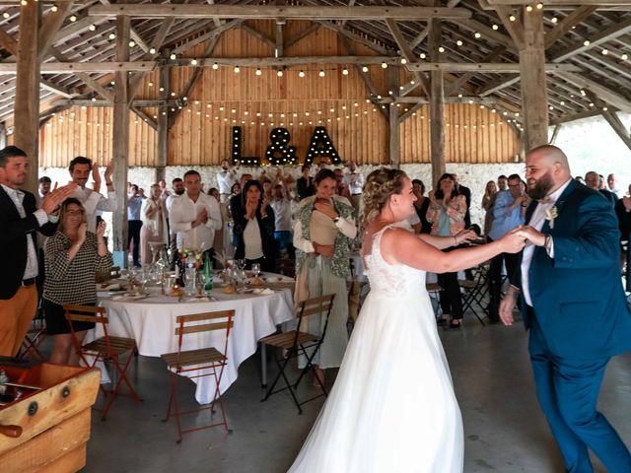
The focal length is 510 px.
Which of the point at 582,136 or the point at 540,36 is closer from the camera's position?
the point at 540,36

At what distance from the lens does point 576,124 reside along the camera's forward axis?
15211mm

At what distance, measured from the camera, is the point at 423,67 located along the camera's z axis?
9.12 meters

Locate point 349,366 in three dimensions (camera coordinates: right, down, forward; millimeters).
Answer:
(176, 669, 2633)

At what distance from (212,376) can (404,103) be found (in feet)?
46.3

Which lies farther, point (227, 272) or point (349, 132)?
point (349, 132)

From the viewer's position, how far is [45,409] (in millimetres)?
1593

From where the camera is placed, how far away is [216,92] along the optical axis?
1612cm

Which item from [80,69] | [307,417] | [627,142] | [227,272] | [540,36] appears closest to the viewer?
[307,417]

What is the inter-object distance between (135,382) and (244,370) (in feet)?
3.22

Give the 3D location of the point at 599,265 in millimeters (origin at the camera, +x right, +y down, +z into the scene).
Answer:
(1294, 132, 2320)

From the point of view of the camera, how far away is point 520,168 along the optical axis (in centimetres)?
1683

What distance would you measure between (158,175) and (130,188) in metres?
1.85

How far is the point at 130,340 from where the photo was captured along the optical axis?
3834 millimetres

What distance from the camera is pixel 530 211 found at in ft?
9.57

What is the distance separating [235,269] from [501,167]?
46.9ft

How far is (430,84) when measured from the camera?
420 inches

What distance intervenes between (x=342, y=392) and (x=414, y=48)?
14297 mm

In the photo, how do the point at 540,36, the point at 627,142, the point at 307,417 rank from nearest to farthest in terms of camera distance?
the point at 307,417, the point at 540,36, the point at 627,142

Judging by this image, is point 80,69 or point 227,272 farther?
point 80,69

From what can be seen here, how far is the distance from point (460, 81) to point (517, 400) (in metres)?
11.1

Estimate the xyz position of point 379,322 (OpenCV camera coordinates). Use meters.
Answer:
(0.32, 0.44, 2.57)

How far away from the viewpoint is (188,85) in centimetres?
1592
